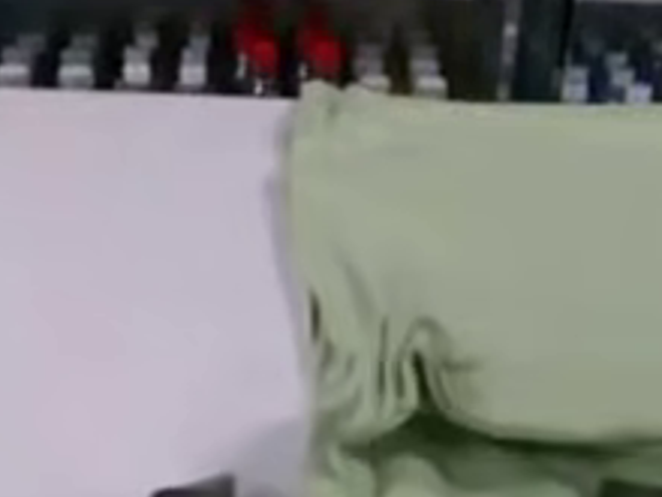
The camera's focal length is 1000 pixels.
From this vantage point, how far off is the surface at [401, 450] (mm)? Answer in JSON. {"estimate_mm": 263}
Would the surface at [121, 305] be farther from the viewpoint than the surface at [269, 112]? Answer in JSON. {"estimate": false}
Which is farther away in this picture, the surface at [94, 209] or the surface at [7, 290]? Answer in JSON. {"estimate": "surface at [94, 209]"}
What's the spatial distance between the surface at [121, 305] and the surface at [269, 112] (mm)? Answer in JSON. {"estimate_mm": 175}
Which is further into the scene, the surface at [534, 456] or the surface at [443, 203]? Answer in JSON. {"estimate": "surface at [443, 203]"}
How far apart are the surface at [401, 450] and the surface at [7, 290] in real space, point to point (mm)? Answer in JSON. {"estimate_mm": 139}
